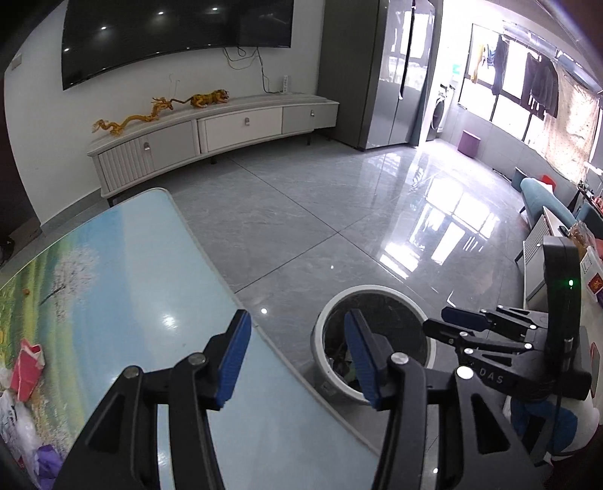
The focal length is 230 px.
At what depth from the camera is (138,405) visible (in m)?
0.049

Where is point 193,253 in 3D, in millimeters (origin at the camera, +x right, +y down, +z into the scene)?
(-118, -1, 241)

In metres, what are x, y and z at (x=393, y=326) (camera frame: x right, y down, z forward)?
(0.226, 0.171, 0.498)

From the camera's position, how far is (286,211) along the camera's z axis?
1085 millimetres

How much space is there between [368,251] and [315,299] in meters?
0.337

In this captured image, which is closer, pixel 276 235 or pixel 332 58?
pixel 276 235

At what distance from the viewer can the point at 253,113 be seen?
1.257 m

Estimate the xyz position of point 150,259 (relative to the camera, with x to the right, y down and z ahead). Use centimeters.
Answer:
(-17.0, 0.7, 22.8)

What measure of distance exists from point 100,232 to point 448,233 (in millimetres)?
1438

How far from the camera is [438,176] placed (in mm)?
1678

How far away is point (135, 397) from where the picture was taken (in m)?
0.051

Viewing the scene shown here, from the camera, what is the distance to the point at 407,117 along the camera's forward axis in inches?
72.39

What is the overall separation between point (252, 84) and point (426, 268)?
1.654 meters

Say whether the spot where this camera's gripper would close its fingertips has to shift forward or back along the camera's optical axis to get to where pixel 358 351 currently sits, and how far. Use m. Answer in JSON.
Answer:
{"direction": "back", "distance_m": 0.042}

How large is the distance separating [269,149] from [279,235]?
1.002 metres

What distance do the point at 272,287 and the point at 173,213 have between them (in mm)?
530

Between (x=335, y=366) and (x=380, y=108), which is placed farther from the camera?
(x=380, y=108)

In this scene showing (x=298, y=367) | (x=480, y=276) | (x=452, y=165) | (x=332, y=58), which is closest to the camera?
(x=298, y=367)

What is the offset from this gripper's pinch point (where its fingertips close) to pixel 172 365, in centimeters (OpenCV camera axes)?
(-10.4, 5.7, 2.4)

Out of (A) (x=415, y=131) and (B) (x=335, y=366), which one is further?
(A) (x=415, y=131)

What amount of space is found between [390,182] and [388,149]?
2.450ft

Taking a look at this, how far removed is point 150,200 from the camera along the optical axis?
30.4cm

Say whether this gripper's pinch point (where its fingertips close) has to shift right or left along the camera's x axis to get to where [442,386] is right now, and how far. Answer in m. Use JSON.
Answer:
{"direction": "right", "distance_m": 0.051}

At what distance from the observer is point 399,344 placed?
490 mm

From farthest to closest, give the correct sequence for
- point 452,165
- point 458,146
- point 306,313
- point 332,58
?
1. point 458,146
2. point 452,165
3. point 332,58
4. point 306,313

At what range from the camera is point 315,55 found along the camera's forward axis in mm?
1457

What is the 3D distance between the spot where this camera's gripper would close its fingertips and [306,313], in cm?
60.8
